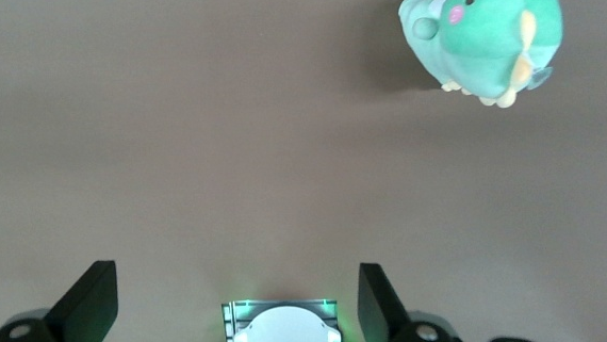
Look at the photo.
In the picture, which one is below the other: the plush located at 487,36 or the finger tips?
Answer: In the picture, the finger tips are below the plush located at 487,36.
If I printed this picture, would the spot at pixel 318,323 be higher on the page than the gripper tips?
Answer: No.
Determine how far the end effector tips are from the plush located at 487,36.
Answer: 321 mm away.
